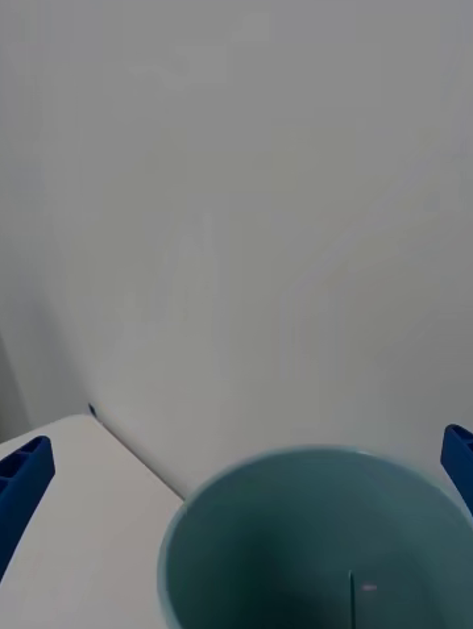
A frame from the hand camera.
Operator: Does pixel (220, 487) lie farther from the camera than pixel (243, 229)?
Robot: no
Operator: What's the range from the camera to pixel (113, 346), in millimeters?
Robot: 717 millimeters
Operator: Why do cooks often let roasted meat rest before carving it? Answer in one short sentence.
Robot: Resting helps the meat keep more of its juices when it is cut.
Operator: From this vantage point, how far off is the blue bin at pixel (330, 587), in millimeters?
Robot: 372 millimeters
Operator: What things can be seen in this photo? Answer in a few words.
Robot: Teal round container, white surface, pale wall, blue gripper fingers
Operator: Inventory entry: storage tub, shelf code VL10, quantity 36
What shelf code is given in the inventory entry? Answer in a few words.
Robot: Shelf code VL10
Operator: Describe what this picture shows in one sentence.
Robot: A teal, round, open container stands by a white surface in front of a plain pale wall, with blue gripper fingers at the left and right edges.
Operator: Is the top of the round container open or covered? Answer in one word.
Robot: Open
